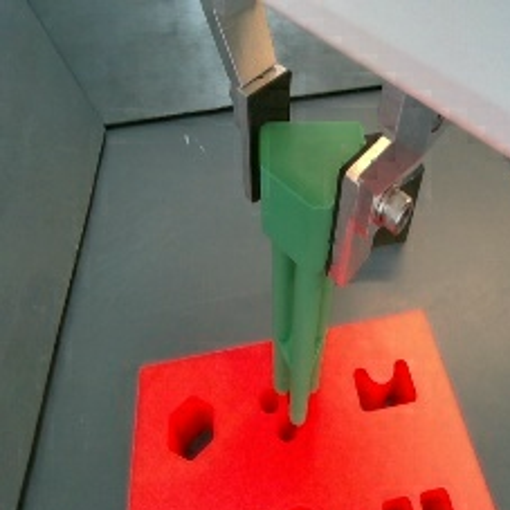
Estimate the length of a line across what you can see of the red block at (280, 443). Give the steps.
Real size ≈ 22.7 cm
Edge pixels: (135, 443), (470, 443)
Apparent size = 470 − 135 = 335 px
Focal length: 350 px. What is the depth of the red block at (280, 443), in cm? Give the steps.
Depth = focal length × real size / apparent size = 350 × 22.7 / 335 = 23.7 cm
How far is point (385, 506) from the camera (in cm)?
22.2
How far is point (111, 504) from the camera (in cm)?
27.1
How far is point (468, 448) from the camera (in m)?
0.231
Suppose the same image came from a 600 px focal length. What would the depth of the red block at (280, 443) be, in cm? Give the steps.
Depth = focal length × real size / apparent size = 600 × 22.7 / 335 = 40.7 cm
